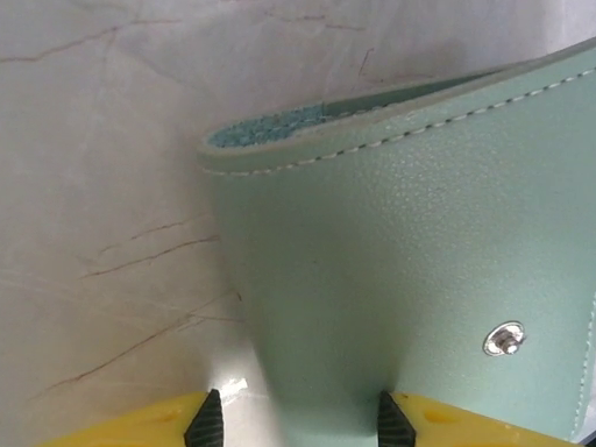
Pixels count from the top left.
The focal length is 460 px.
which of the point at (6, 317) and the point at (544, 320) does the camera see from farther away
the point at (544, 320)

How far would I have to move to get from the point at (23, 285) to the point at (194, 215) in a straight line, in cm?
approx. 2.8 centimetres

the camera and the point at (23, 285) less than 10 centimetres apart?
yep

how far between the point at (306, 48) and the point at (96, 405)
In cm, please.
approx. 7.3 centimetres

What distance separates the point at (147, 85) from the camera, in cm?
approx. 6.6 centimetres

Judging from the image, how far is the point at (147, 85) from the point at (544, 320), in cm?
approx. 8.6 centimetres

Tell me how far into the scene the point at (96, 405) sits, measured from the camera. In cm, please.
approx. 8.2 centimetres

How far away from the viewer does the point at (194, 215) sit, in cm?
approx. 7.8 centimetres

